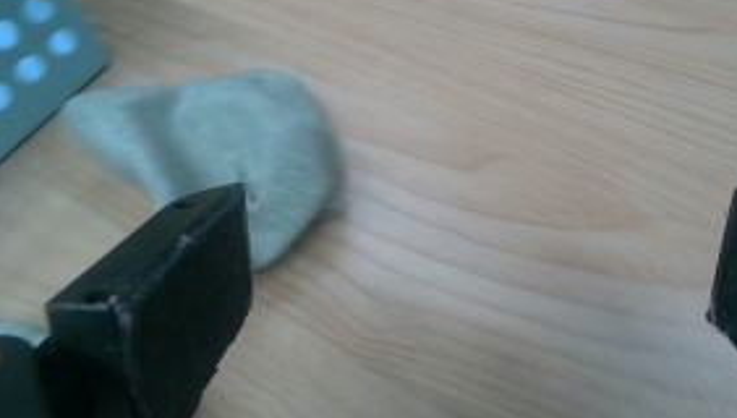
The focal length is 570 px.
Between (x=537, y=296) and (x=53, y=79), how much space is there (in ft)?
0.62

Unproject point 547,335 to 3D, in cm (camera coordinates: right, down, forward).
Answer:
(5.2, 3.6, 16.0)

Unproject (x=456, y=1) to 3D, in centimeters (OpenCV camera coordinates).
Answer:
(3.8, -9.0, 24.1)

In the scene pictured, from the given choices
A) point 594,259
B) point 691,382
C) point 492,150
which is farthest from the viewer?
point 492,150

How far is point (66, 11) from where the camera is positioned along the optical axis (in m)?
0.21

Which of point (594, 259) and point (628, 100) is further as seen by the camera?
point (628, 100)

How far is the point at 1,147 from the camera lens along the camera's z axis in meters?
0.21

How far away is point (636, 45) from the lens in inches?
8.50

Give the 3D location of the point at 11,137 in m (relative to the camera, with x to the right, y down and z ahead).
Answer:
(-0.127, -0.026, 0.216)

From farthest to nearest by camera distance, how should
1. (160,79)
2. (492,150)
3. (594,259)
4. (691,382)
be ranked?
(160,79) > (492,150) > (594,259) > (691,382)

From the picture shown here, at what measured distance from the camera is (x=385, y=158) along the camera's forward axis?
0.20m

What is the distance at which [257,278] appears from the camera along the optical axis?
18.0 cm

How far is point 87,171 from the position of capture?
0.693 ft

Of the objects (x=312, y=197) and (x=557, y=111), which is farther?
(x=557, y=111)

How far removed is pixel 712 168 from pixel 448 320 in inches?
4.17

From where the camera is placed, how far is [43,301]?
18.5 cm

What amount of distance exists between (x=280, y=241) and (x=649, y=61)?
156 mm

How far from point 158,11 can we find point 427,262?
6.71 inches

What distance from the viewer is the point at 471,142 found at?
199 mm

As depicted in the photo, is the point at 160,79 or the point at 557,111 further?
the point at 160,79

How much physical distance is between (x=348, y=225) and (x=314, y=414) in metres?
0.06

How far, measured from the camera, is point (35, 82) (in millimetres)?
214

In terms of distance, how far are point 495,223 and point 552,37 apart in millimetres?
92
